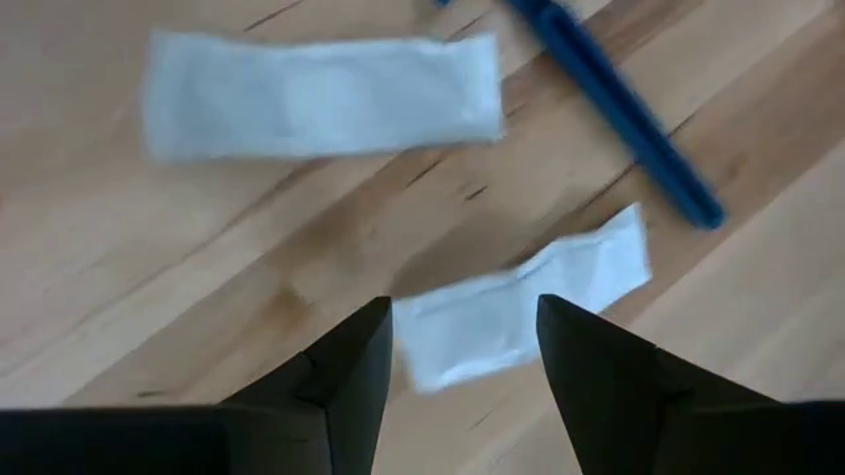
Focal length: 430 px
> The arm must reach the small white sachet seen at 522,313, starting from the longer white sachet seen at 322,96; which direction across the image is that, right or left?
Right
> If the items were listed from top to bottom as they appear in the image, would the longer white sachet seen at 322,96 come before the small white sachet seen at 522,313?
Yes
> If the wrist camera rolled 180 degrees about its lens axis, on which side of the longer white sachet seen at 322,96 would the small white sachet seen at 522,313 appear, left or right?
Left
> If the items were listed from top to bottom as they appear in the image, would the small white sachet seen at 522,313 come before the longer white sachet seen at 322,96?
No
